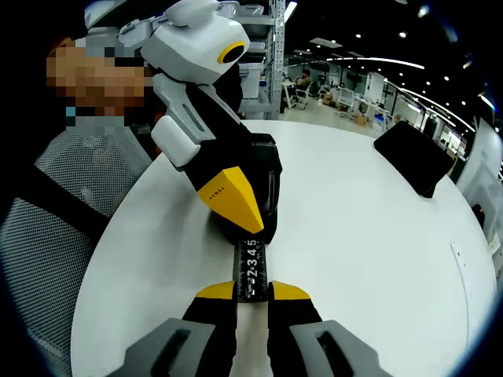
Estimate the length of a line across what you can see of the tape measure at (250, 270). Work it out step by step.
Physical size ≈ 2.1 cm
Edge pixels: (237, 271), (266, 270)
Apparent size = √((266 - 237)² + (271 - 270)²) = 29 px
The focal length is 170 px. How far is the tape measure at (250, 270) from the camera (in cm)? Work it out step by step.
Distance from the camera = focal length · physical size / apparent size = 170 · 2.1 / 29 = 12.3 cm
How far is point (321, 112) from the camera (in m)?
3.158
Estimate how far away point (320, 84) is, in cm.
384.2
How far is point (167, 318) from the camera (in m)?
0.096
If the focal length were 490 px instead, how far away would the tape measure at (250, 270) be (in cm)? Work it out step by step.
Distance from the camera = focal length · physical size / apparent size = 490 · 2.1 / 29 = 35.5 cm
